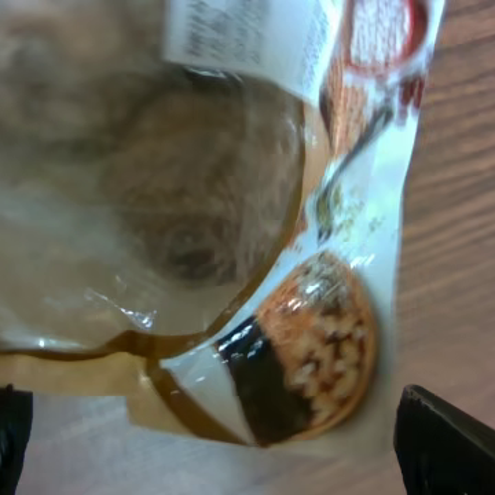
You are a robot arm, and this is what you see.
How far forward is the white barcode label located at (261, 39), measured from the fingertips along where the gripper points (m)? ~0.050 metres.
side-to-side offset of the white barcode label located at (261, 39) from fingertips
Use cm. Right: 1.3 centimetres.
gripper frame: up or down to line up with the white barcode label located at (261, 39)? Up.
